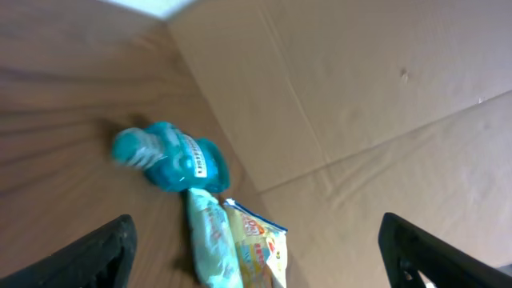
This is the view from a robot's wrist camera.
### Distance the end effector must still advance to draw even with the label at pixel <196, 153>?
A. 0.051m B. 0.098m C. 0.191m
C

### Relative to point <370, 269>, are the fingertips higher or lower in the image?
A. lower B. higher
B

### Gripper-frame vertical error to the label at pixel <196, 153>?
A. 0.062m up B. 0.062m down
B

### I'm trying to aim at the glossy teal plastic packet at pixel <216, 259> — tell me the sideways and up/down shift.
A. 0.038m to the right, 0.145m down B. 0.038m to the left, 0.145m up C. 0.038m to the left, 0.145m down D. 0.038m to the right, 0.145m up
C

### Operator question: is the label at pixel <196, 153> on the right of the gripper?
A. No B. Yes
A

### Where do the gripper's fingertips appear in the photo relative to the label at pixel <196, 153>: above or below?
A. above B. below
B

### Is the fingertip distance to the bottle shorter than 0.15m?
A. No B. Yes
A

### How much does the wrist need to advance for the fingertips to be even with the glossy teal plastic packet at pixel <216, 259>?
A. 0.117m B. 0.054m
A

